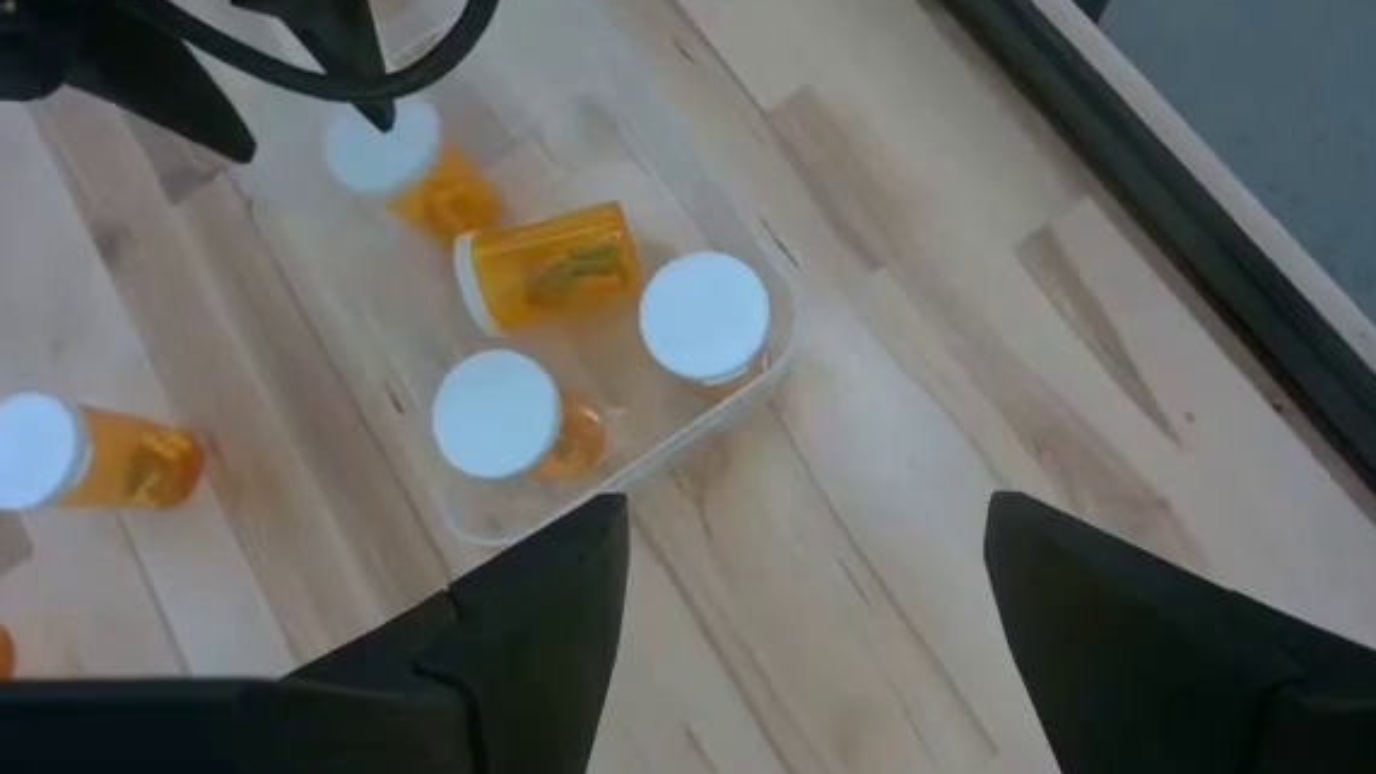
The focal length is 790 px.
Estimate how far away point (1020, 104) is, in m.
0.344
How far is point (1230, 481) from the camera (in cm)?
30.4
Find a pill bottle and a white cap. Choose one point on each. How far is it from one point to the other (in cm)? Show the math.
Pill bottle: at (543, 271), depth ≈ 31.5 cm
White cap: at (500, 396), depth ≈ 27.2 cm
Gap in the image plane ≈ 5.0 cm
Depth gap = 31.5 − 27.2 = 4.3 cm
Straight-line distance = √(gap in the image plane² + depth gap²) = √(5.0² + 4.3²) = 6.6 cm
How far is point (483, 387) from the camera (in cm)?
27.4
